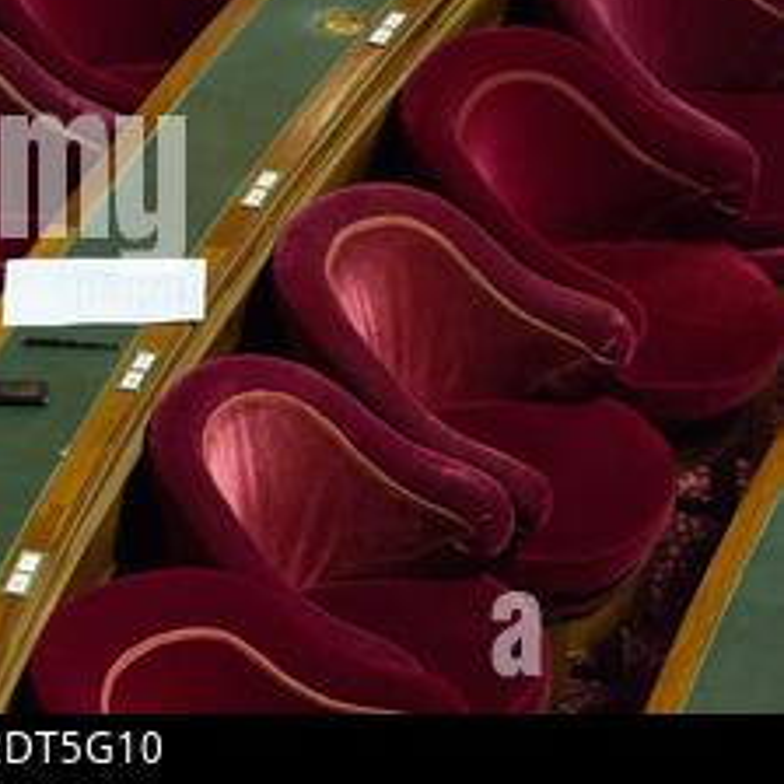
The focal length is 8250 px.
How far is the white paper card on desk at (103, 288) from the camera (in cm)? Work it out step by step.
Opposite edges: (3, 292), (207, 291)
Real span ≈ 26.1 cm
Span in pixels = √((207 − 3)² + (292 − 291)²) = 204 px
Distance from the camera = focal length × real span / span in pixels = 8250 × 26.1 / 204 = 1055.5 cm
